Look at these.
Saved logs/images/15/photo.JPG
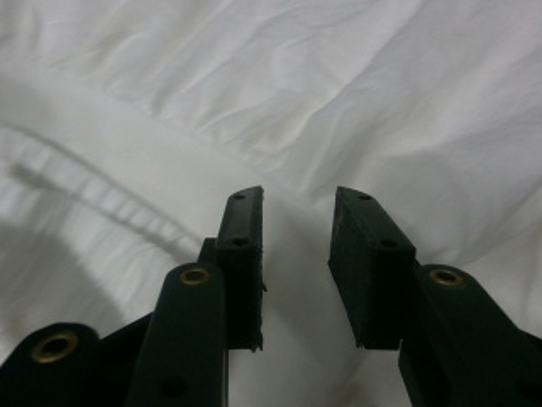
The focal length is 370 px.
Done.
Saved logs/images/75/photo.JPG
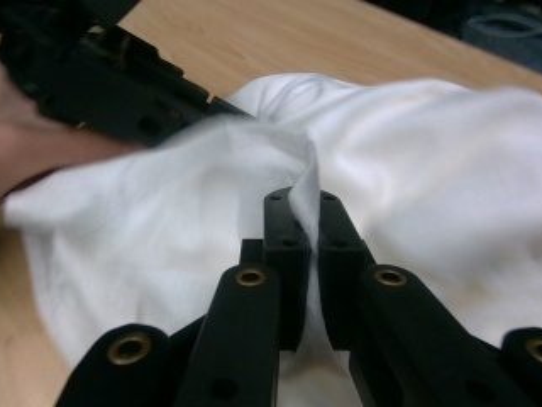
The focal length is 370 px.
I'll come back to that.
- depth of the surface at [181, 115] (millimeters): 162
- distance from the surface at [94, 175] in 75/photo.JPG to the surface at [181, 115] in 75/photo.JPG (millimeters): 52
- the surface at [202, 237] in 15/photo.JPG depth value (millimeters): 169
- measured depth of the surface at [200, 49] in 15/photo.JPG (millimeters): 240
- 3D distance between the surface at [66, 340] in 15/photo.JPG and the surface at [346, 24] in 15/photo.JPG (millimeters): 233
